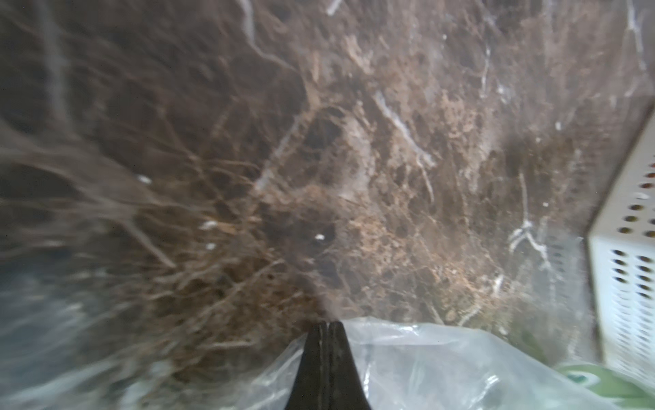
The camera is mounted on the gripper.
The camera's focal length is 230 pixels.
<question>camera to the spot at (222, 199) distance pls</question>
<answer>7.3 cm</answer>
<question>Check whether the spot at (563, 18) lies at a greater depth than the spot at (476, 130). Yes or no?</question>
<answer>yes</answer>
<question>Which is nearest the camera out of the spot at (386, 352) and the spot at (184, 89)?</question>
<answer>the spot at (184, 89)</answer>
<question>Tell me how far into the scene the spot at (247, 121) sits, measured from the camera.</question>
<answer>7.3 cm</answer>
<question>Give me the depth of the spot at (82, 389).</question>
<answer>6.4 cm</answer>
